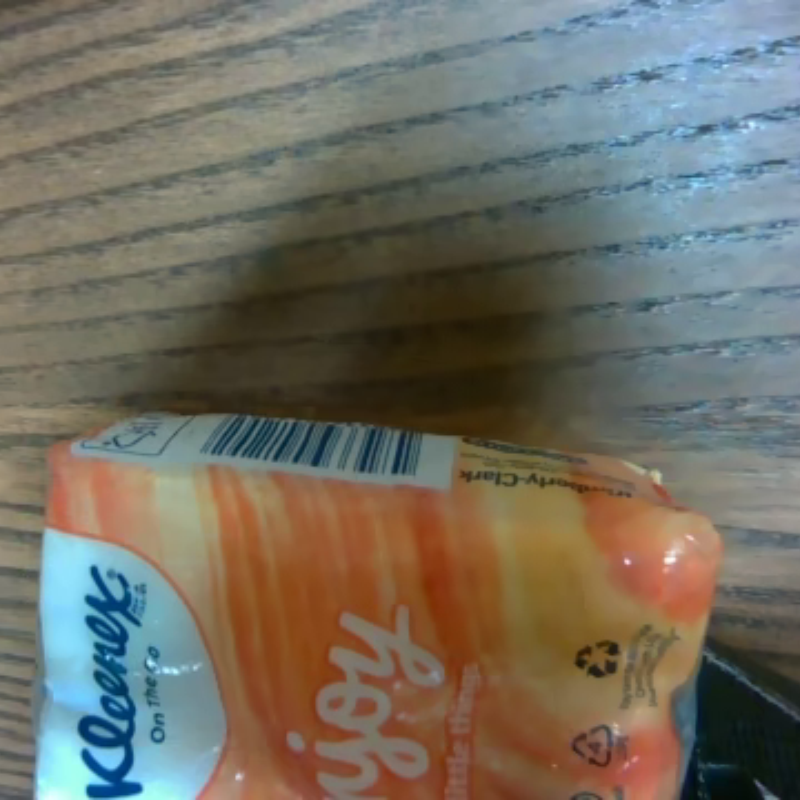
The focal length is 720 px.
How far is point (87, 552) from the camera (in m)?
0.079
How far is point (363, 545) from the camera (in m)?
0.073
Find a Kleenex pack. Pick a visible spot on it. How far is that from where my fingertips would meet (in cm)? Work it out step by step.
Where the fingertips would meet: pixel (294, 662), depth ≈ 9.5 cm
Kleenex pack: pixel (370, 601), depth ≈ 7.3 cm
Ahead = object depth − fingertip depth = 7.3 − 9.5 = -2.2 cm
Right of the fingertips ≈ 0.8 cm
Down from the fingertips ≈ -1.4 cm
Total distance = √(ahead² + right² + down²) = √((-2.2)² + 0.8² + (-1.4)²) = 2.7 cm
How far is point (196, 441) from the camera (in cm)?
8.3
